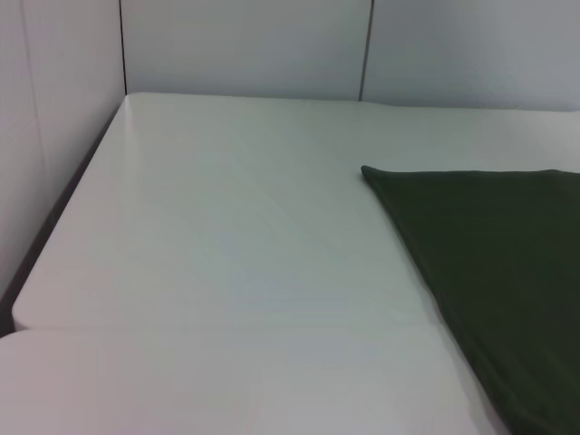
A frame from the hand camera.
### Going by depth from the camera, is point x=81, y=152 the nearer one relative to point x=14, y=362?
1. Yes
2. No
2.

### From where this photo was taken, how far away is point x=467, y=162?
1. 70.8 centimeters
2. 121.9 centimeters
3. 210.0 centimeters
1.

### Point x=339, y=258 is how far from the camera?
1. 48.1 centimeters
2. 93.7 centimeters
1.

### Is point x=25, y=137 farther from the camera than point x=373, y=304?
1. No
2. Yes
2.

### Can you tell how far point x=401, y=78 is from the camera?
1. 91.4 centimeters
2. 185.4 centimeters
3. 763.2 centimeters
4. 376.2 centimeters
1.

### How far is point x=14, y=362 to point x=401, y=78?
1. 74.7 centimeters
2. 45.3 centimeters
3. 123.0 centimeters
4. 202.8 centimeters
1.

